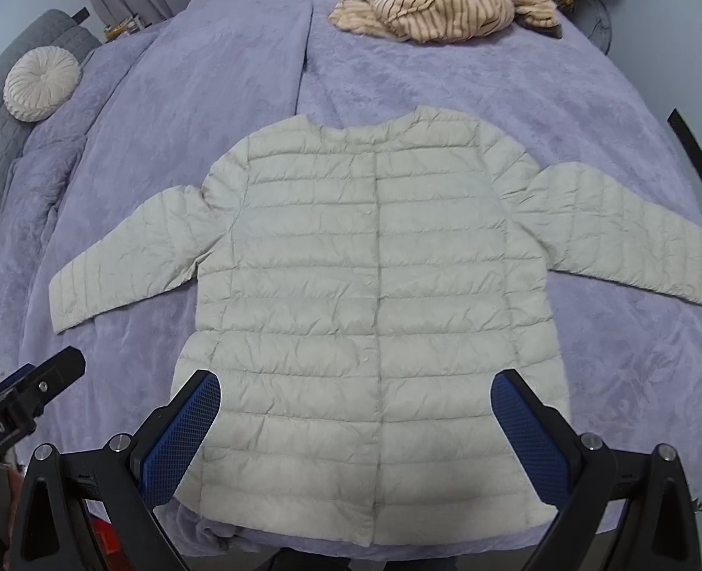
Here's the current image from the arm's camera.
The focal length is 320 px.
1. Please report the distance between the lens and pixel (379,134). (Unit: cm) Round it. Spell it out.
forty-three centimetres
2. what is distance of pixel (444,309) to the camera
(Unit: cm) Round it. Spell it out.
thirty-two centimetres
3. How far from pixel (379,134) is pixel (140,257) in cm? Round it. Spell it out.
thirty-nine centimetres
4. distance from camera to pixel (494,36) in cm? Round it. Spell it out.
fifty centimetres
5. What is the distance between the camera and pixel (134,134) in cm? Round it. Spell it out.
fifty-four centimetres
